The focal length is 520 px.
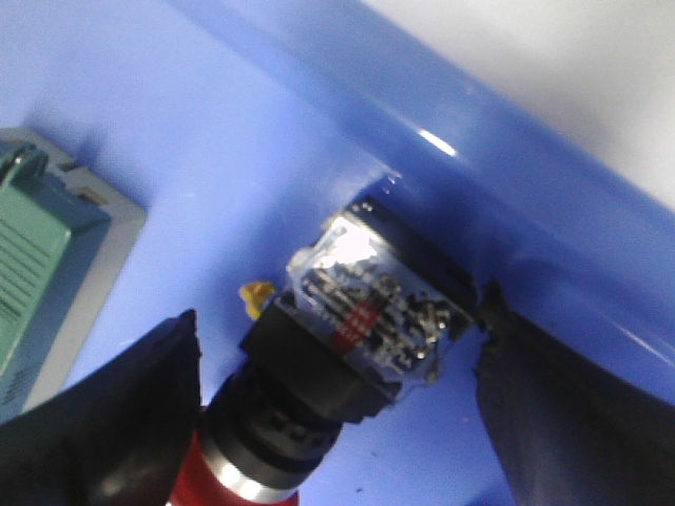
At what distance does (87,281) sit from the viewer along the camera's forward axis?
133 millimetres

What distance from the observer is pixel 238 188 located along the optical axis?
134mm

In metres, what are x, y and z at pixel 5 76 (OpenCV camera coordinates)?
(-0.092, -0.042, 0.144)

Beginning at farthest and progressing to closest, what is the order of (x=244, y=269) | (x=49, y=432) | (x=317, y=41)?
(x=244, y=269)
(x=317, y=41)
(x=49, y=432)

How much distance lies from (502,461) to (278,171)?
8.2 centimetres

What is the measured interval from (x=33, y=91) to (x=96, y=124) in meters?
0.021

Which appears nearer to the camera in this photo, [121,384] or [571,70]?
[121,384]

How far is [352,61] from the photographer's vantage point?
0.306ft

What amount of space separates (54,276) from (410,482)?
4.07 inches

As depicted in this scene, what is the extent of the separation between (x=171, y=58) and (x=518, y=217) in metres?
0.093

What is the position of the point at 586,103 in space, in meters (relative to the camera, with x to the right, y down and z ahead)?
(0.054, -0.028, 0.114)

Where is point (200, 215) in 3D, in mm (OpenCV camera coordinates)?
(-37, -4, 138)

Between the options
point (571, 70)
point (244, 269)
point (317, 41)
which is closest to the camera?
point (317, 41)

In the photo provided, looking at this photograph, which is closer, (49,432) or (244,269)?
(49,432)

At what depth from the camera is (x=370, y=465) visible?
0.141 metres

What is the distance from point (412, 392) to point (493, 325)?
0.126ft

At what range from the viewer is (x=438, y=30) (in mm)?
118

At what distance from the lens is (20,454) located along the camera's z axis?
0.203 ft

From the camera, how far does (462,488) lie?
0.445 ft

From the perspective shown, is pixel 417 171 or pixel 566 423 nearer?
pixel 566 423

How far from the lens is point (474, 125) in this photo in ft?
0.295

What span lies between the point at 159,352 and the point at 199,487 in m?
0.040

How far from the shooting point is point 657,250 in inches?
3.42
